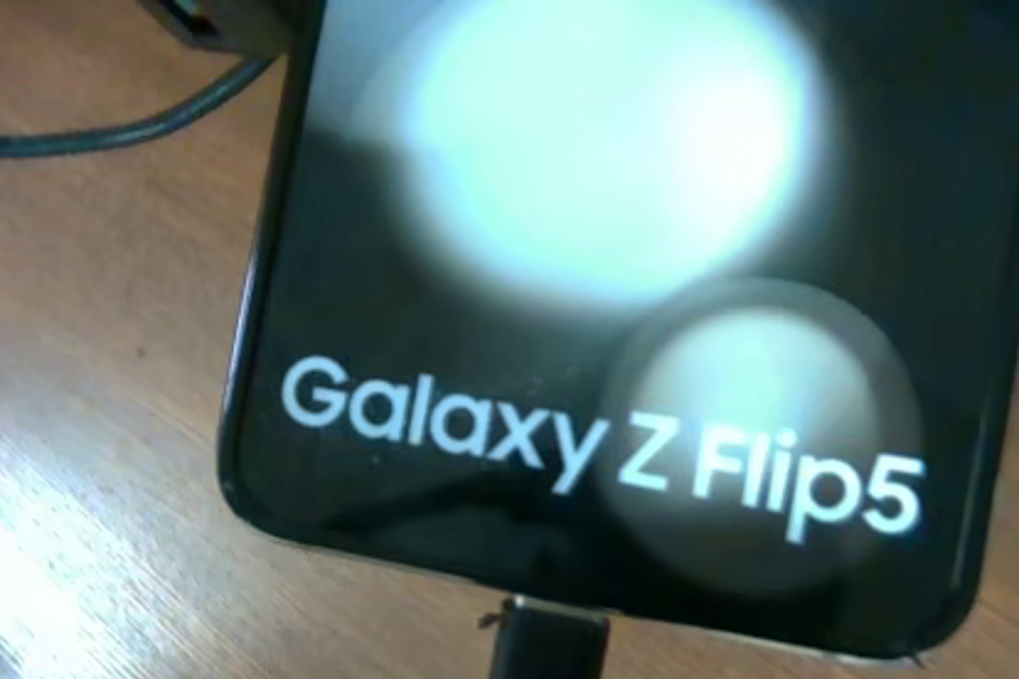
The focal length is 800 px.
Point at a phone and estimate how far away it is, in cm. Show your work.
Position in the image: (641, 281)
Edge pixels: (263, 203), (1017, 339)
Size in pixels = sqrt((1017 - 263)**2 + (339 - 203)**2) = 766 px
Physical size ~ 6.8 cm
Distance from the camera = focal length * physical size / size in pixels = 800 * 6.8 / 766 = 7.1 cm
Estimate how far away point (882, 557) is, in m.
0.067
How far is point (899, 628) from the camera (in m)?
0.067
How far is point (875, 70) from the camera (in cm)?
6.9
